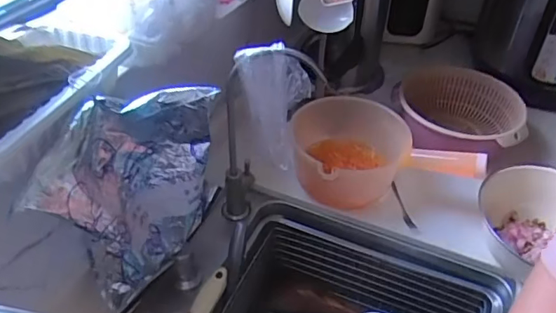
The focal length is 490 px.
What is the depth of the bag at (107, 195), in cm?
52.5
